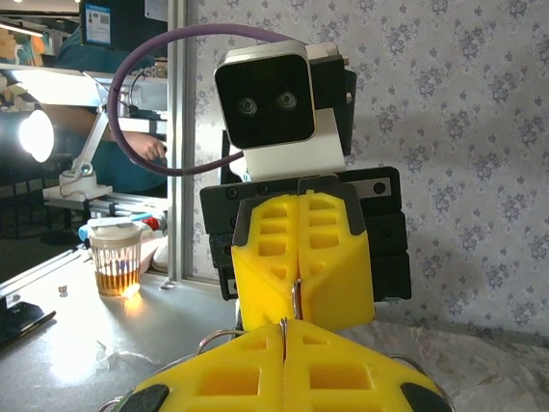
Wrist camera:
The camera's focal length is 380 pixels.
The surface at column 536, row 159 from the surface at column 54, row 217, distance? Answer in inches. Measured point to point, the surface at column 536, row 159 and the surface at column 54, row 217 are 142.9 inches apart.
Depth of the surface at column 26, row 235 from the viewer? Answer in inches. Along the camera's viewing axis, the surface at column 26, row 235 is 117.9 inches out.
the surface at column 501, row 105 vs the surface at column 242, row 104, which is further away Of the two, the surface at column 501, row 105 and the surface at column 242, row 104, the farther is the surface at column 501, row 105.
